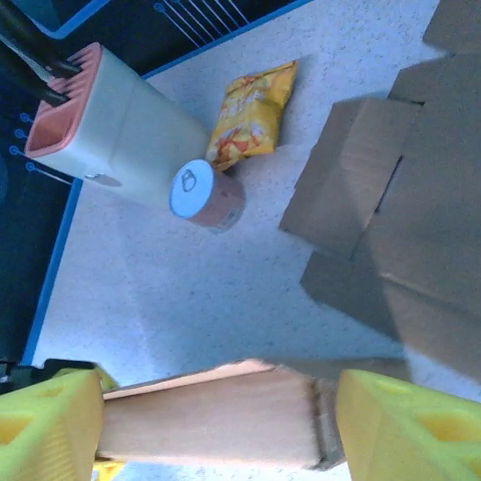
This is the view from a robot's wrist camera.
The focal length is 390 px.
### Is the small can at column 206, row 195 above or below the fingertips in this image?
In the image, the small can at column 206, row 195 is above the fingertips.

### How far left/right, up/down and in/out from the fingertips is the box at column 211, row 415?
Move 0.2 centimetres left, 11.7 centimetres down and 9.2 centimetres forward.

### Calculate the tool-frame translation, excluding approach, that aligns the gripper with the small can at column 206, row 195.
The sideways and vertical offset from the gripper's axis to the small can at column 206, row 195 is 1.0 centimetres left and 7.6 centimetres down.

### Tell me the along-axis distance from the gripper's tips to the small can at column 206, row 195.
35.8 centimetres or so.

